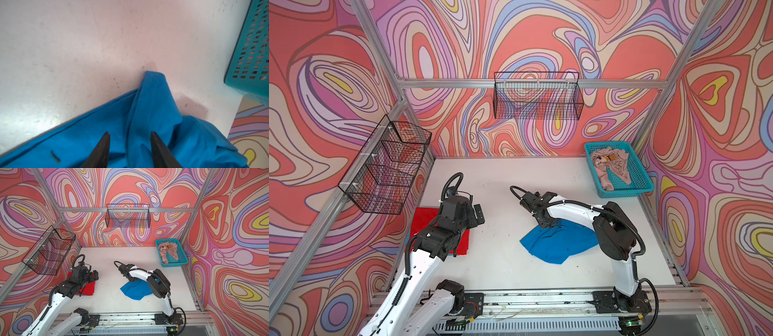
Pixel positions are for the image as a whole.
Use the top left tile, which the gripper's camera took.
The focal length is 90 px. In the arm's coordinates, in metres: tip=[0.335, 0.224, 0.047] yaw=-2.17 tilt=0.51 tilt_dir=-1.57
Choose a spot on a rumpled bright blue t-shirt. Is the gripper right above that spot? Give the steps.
Rumpled bright blue t-shirt: pixel (87, 138)
Going straight down, the gripper lands at: (117, 119)
Gap right in the picture: about -0.037 m
Gap up in the picture: about -0.015 m
Picture right, in the arm's axes = (cos(yaw), sin(yaw)) = (cos(-2.17), sin(-2.17)) = (-0.564, -0.826)
Picture up, in the arm's axes = (-sin(yaw), cos(yaw)) = (0.826, -0.564)
Move = gap right * picture right + gap up * picture up = -0.037 * (-0.564, -0.826) + (-0.015) * (0.826, -0.564) = (0.008, 0.039) m
Goal = tip + move = (0.335, 0.224) + (0.008, 0.039) = (0.343, 0.263) m
Distance to move = sqrt(0.008^2 + 0.039^2) = 0.040 m
Lined up (within 0.02 m)? 0.040 >= 0.02, so no
